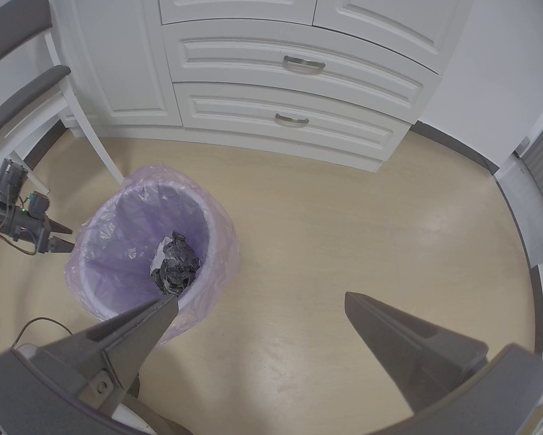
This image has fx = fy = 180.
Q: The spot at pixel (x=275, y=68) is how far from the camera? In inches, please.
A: Depth: 15.8 inches.
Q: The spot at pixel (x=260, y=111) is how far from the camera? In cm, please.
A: Roughly 52.9 centimeters from the viewpoint.
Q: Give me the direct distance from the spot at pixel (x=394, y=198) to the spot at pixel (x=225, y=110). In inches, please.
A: About 28.2 inches.
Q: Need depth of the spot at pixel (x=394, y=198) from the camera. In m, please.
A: 0.657 meters or so.
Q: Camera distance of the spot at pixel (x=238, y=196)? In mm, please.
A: It's roughly 572 millimeters from the lens.
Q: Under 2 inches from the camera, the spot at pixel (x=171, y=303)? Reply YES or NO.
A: NO.
